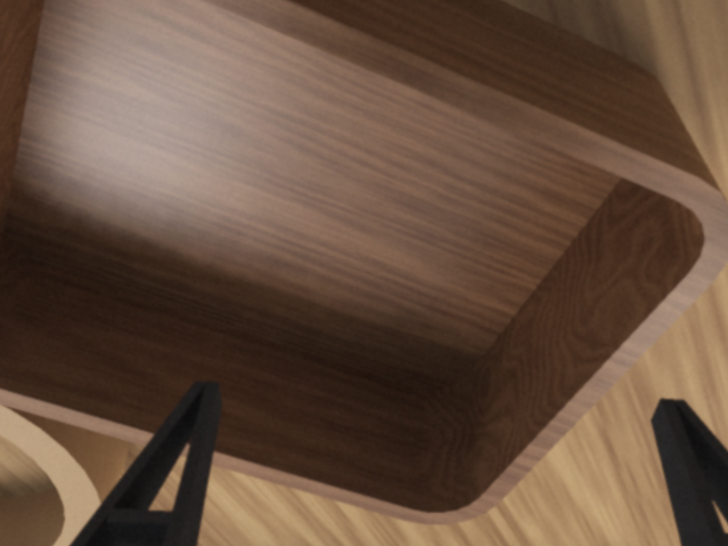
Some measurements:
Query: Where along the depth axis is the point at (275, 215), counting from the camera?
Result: Around 16.3 centimeters
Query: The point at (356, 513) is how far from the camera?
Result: Around 23.8 centimeters
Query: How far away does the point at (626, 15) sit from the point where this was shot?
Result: Around 13.6 centimeters
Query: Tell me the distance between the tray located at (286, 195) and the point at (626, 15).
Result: Around 7.3 centimeters
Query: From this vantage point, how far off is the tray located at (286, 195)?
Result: Around 16.0 centimeters
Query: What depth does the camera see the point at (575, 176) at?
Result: Around 15.4 centimeters
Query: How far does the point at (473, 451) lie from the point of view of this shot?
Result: Around 17.5 centimeters
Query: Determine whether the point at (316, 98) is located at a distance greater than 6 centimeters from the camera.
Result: Yes
